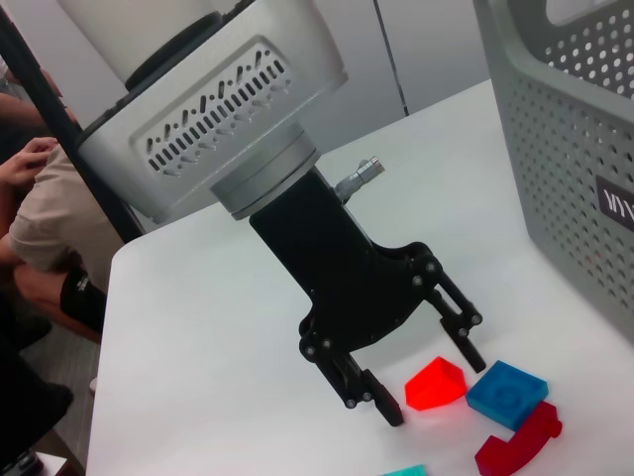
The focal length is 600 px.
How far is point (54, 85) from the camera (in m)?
0.709
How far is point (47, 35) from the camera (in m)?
0.681
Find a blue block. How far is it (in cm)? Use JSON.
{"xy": [507, 392], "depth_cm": 33.6}
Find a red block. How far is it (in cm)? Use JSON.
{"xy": [439, 384], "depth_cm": 35.0}
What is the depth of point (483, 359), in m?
0.376
